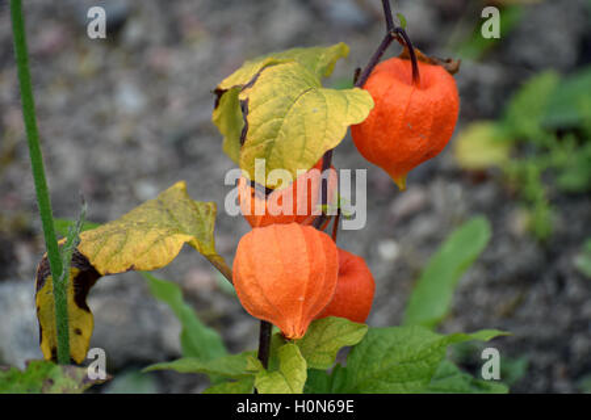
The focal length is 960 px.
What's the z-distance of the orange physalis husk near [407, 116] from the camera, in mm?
395 mm
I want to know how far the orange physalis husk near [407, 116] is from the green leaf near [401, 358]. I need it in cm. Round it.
11 cm
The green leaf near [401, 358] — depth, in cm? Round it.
44 cm
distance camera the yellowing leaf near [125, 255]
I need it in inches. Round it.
16 in
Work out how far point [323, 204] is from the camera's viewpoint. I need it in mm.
418 mm
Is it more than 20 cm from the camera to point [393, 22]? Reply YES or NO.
YES
